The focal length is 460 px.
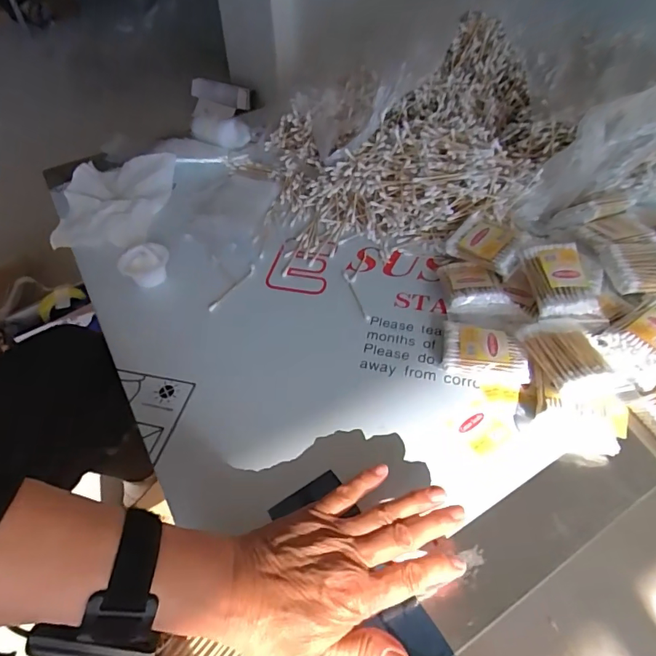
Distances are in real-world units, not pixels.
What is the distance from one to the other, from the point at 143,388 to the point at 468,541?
1.016ft

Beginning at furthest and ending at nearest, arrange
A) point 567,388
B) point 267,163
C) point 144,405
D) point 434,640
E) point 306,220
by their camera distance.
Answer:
point 267,163
point 306,220
point 144,405
point 567,388
point 434,640

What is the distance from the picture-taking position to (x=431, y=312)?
478 mm

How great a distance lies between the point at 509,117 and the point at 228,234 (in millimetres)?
445

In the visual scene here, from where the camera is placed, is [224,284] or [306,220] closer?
[224,284]

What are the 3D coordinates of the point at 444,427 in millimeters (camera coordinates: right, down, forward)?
(99, 85, 391)

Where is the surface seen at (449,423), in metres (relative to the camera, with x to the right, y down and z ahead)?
(0.104, 0.082, 0.393)

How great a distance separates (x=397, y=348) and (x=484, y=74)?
47.8cm

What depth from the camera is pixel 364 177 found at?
542 millimetres

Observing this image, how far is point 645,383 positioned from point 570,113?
362mm

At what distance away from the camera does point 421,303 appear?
0.487 metres

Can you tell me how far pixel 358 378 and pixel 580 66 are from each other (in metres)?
0.497

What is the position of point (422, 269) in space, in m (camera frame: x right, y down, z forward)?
(0.107, -0.066, 0.519)

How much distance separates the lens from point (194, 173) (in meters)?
0.661

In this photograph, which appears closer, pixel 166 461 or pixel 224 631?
pixel 224 631

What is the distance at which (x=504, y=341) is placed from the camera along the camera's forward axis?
43.0cm

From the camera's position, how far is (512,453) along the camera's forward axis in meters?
0.379

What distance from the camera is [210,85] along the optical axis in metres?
1.735

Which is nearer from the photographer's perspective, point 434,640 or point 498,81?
point 434,640

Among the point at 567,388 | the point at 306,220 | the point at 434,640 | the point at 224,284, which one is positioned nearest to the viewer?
the point at 434,640

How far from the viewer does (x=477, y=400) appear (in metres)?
0.410

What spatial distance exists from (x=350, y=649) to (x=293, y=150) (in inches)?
22.96

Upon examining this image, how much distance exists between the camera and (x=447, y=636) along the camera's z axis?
301 millimetres
